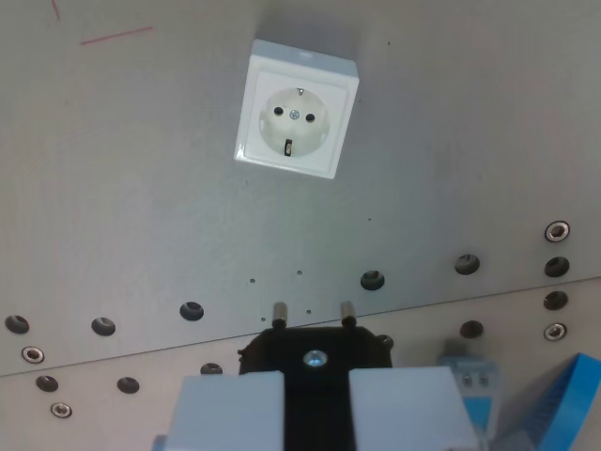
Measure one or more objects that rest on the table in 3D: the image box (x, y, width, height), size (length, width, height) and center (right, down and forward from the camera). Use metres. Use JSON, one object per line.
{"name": "white power socket", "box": [235, 39, 124, 140], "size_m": [0.062, 0.060, 0.052], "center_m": [-0.003, -0.072, 0.340]}

